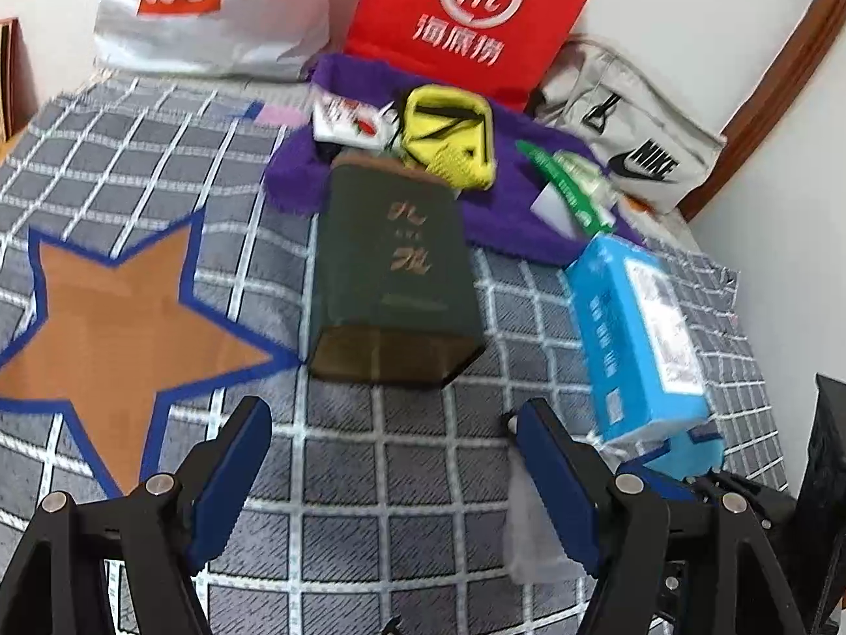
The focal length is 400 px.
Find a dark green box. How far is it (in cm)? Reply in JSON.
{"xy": [395, 311], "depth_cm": 17.5}
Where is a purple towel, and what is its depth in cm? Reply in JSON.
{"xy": [500, 220], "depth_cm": 28.9}
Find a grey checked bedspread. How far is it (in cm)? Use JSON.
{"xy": [373, 514], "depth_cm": 17.7}
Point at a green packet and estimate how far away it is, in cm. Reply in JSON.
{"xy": [580, 205], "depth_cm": 34.5}
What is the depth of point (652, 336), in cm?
24.4
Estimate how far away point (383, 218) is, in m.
0.20
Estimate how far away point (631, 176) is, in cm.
47.4
